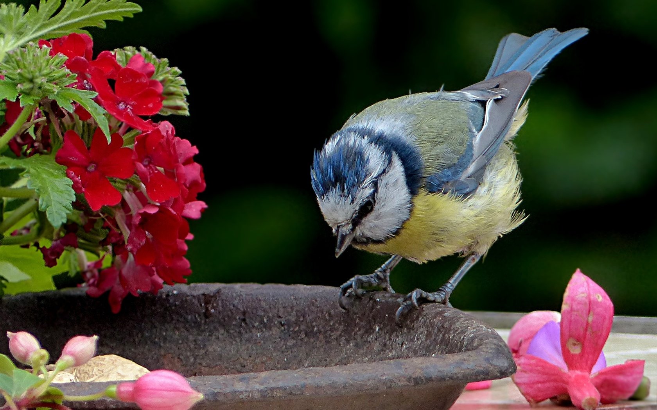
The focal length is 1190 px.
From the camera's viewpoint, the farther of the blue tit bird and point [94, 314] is the blue tit bird.
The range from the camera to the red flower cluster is 0.29 meters.
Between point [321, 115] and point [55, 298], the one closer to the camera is point [55, 298].
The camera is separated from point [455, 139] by 0.38 meters.
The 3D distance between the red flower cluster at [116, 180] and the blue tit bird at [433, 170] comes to 0.12 meters.
